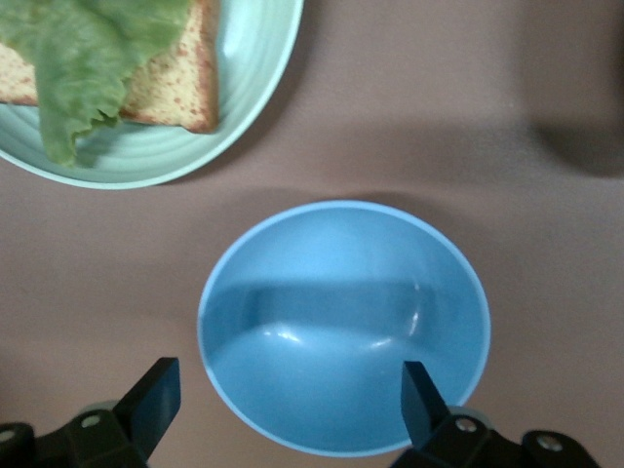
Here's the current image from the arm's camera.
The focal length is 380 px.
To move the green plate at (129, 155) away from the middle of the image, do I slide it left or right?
left
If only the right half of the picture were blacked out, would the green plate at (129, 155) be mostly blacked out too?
no
